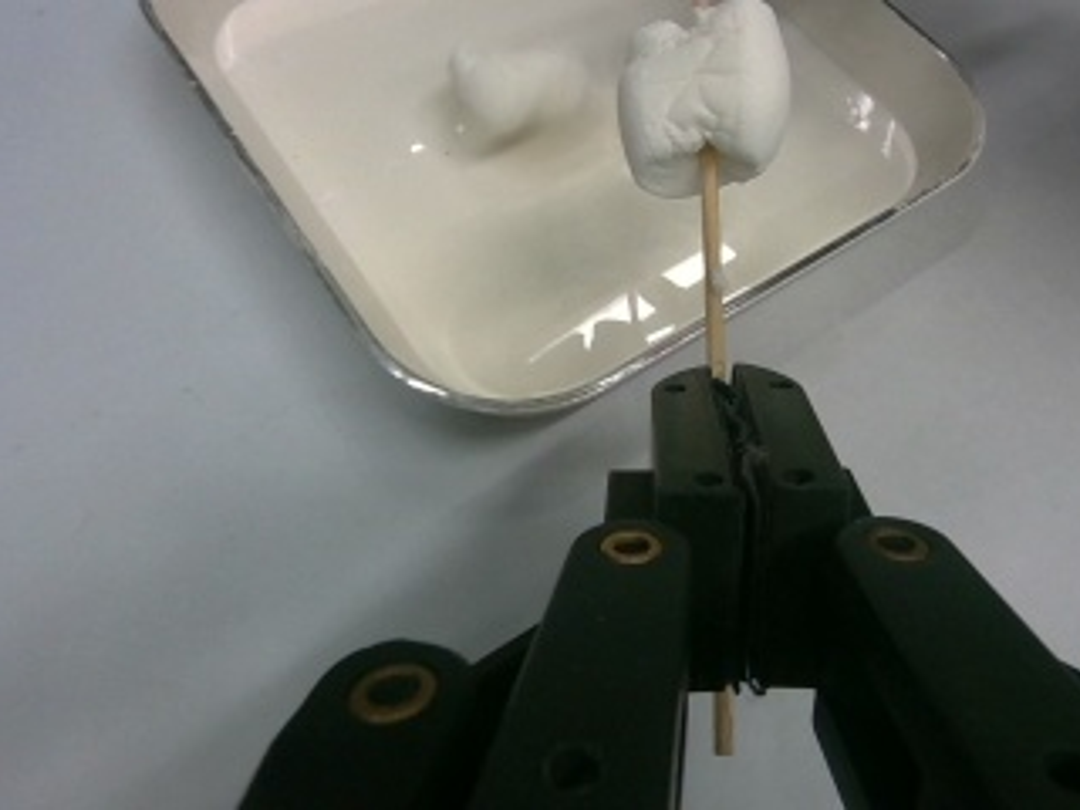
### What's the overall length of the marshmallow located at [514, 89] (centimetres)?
3.0 centimetres

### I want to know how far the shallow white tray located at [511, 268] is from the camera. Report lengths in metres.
0.153 metres

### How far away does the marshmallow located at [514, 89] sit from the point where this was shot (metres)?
0.174 metres

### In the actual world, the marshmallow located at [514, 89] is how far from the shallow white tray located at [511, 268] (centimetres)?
5.1 centimetres

